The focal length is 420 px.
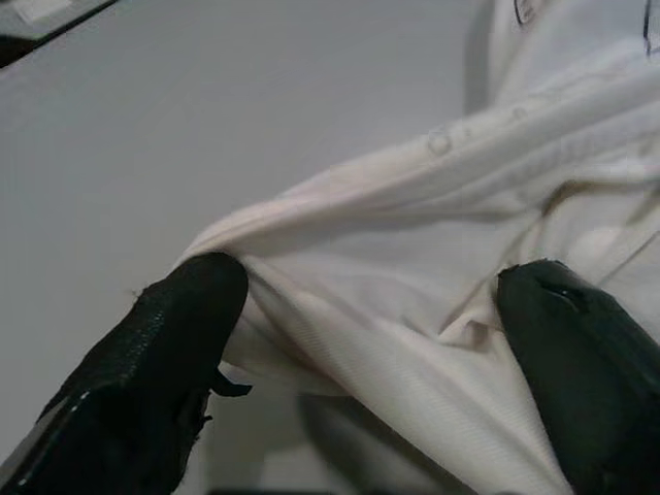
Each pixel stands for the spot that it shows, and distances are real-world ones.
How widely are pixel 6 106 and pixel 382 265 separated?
0.971ft

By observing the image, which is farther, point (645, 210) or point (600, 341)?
point (645, 210)

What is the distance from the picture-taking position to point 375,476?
96 millimetres

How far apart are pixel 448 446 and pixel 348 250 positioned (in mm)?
48

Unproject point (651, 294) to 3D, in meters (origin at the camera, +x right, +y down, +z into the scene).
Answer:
(0.073, 0.010, 0.094)

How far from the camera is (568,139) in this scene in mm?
99

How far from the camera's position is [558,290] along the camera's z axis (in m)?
0.080

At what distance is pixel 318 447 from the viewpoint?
0.101 metres

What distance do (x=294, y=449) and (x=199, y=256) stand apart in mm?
52

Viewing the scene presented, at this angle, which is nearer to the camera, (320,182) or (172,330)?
(172,330)

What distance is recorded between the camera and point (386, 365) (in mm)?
87

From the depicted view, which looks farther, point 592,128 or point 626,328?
point 592,128

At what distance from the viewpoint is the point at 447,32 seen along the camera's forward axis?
20.0 centimetres

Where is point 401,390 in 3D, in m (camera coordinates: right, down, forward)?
(0.014, 0.028, 0.084)

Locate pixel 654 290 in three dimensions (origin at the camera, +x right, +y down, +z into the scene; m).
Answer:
(0.073, 0.009, 0.094)

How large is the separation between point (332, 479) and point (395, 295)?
45 mm

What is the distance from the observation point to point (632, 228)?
96 mm

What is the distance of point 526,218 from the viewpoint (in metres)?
0.105

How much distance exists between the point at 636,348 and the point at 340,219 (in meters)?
0.062

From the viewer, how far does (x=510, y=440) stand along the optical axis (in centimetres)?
7.6
